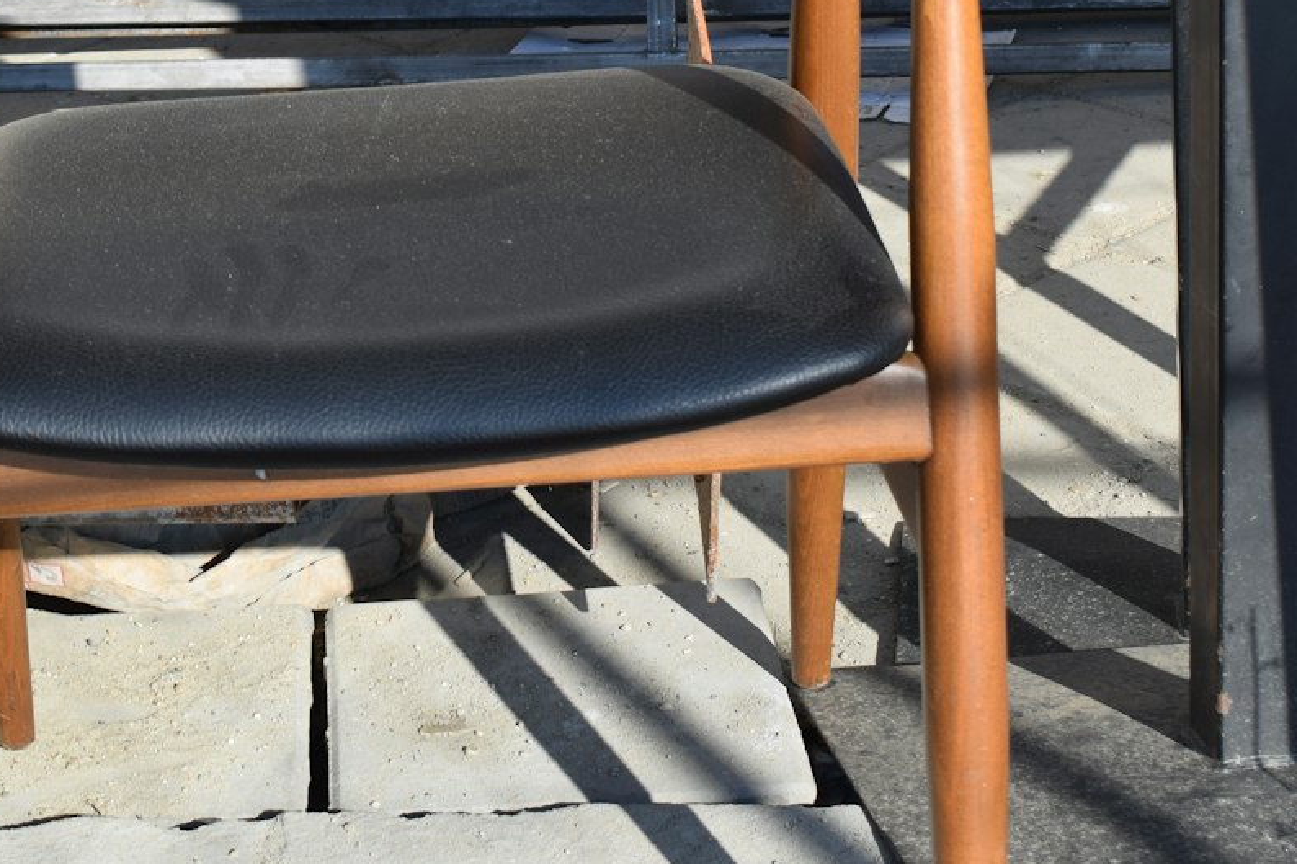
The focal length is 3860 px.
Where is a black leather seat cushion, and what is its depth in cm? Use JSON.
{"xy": [394, 268], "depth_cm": 180.2}
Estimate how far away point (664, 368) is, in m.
1.70
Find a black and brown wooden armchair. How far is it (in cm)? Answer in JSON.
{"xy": [383, 191], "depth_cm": 189.9}
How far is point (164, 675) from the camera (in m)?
2.35
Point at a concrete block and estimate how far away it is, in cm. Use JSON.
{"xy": [561, 699], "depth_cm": 226.1}
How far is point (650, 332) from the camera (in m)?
1.72
